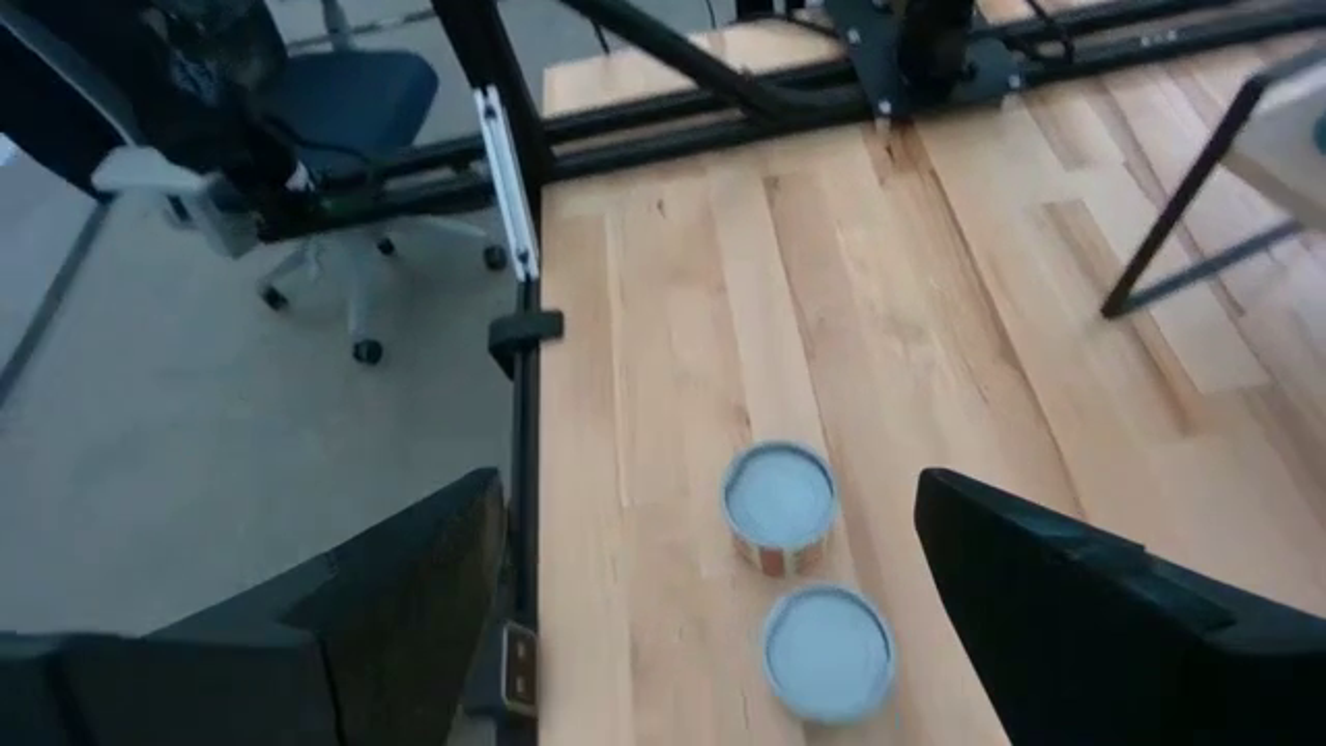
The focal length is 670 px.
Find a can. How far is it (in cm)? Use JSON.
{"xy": [780, 490], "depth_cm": 37.8}
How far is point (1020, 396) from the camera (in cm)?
43.5
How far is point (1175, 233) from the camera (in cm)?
47.9
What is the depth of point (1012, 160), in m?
0.54
